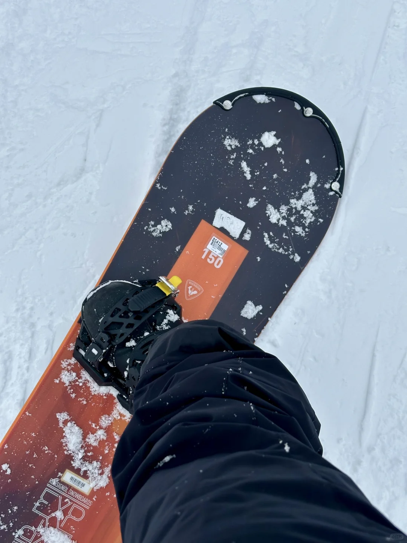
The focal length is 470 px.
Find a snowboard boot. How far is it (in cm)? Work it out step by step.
Pixel: (124, 329)
Edge pixels: (96, 382), (160, 276)
Apparent span = √((160 − 96)² + (382 − 276)²) = 124 px
Real span ≈ 18.5 cm
Depth = focal length × real span / apparent span = 470 × 18.5 / 124 = 70.1 cm
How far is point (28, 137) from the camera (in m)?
0.810
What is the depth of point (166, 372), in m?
0.503
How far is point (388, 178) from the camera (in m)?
0.794
